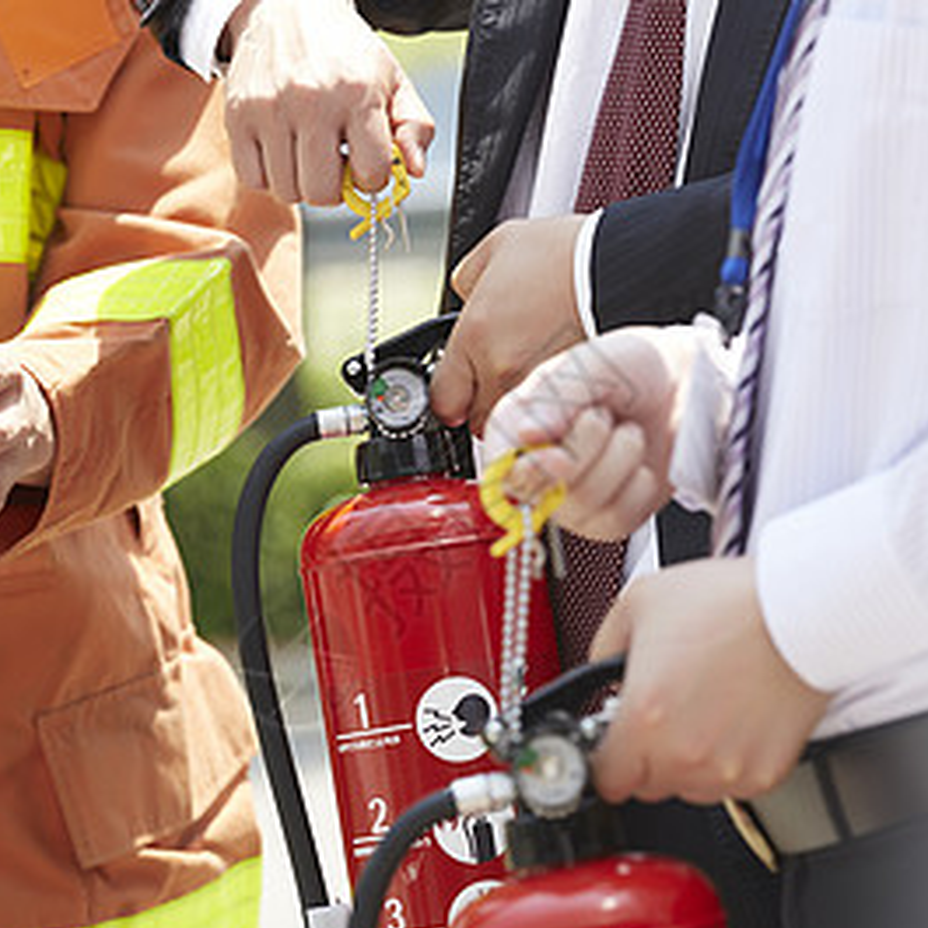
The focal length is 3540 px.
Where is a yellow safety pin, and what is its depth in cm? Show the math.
Location: (509, 506)
Opposite edges: (509, 449), (520, 544)
Size in pixels = √((520 − 509)² + (544 − 449)²) = 96 px
Real size ≈ 4.0 cm
Depth = focal length × real size / size in pixels = 3540 × 4.0 / 96 = 147.5 cm
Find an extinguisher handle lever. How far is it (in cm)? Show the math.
Location: (400, 351)
Opposite edges: (344, 379), (456, 316)
Size in pixels = √((456 − 344)² + (379 − 316)²) = 129 px
Real size ≈ 6.7 cm
Depth = focal length × real size / size in pixels = 3540 × 6.7 / 129 = 183.9 cm
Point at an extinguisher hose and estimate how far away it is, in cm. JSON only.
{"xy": [267, 695], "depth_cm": 190.4}
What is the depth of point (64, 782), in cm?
209.5
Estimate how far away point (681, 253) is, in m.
1.686
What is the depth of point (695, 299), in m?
1.706
